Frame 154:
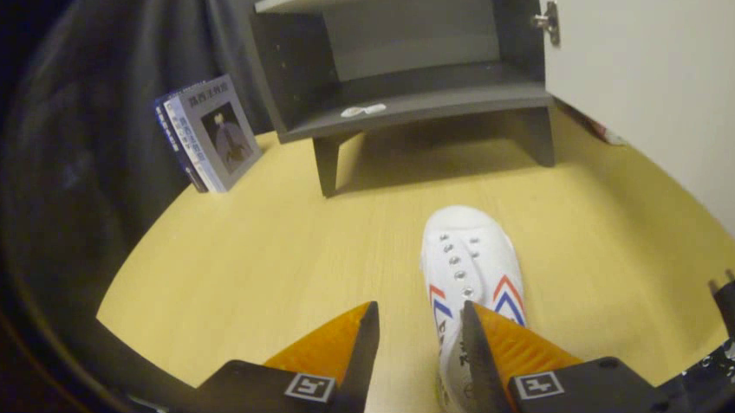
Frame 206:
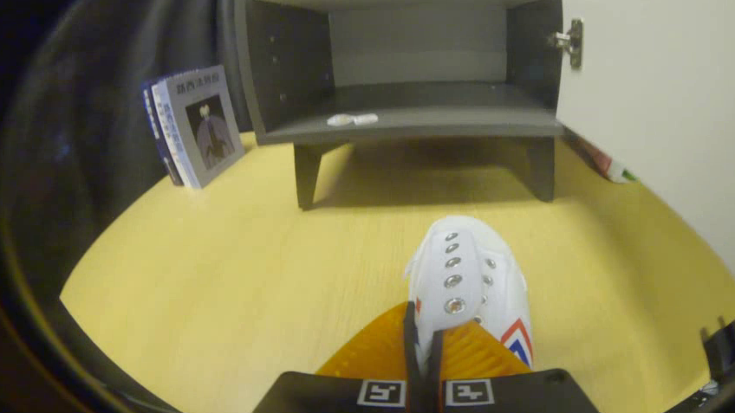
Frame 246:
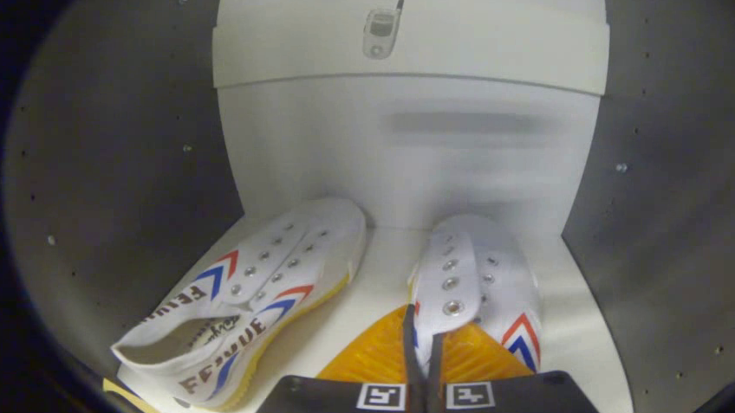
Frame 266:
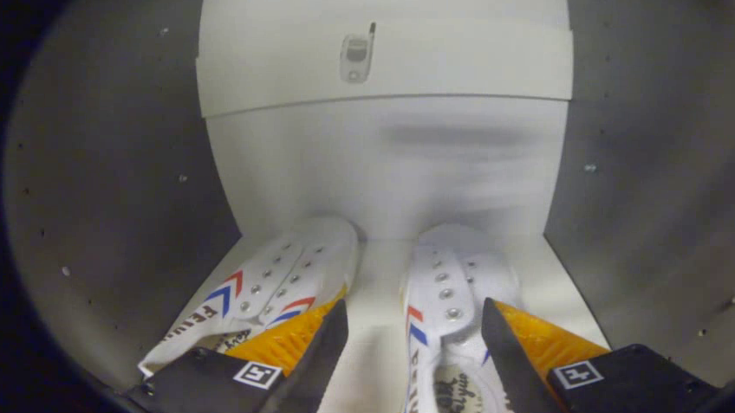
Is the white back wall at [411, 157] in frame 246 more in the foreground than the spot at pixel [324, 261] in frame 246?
No
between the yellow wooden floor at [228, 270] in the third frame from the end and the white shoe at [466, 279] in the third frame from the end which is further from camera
The yellow wooden floor
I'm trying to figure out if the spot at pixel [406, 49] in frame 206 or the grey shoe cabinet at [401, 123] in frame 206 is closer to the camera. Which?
The grey shoe cabinet at [401, 123] in frame 206
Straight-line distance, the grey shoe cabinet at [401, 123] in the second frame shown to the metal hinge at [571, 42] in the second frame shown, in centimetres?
Approximately 20.1 centimetres
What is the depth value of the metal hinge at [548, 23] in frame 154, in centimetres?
Approximately 19.4 centimetres
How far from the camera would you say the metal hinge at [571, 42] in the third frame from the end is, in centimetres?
Approximately 17.2 centimetres
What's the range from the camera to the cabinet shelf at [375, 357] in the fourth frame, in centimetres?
Approximately 16.6 centimetres
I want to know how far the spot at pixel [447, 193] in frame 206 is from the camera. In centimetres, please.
Approximately 38.0 centimetres
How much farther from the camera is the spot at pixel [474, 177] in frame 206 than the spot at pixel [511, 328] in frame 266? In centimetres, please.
30.6 centimetres
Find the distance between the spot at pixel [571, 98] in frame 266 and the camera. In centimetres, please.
Approximately 17.7 centimetres
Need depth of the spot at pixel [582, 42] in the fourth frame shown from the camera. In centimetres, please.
Approximately 13.5 centimetres
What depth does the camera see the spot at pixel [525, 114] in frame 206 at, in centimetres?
Approximately 26.9 centimetres
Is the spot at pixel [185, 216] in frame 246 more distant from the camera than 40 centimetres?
No
